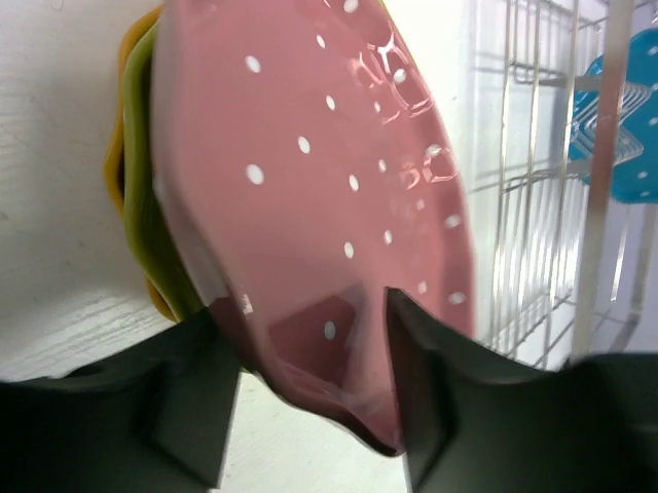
Estimate how far the pink plate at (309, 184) sits to the left or right of the gripper tips. Answer: Approximately 0.2 cm left.
How far forward, along the gripper's axis, is the pink plate from the tips of the jaws? Answer: Still 3.1 cm.
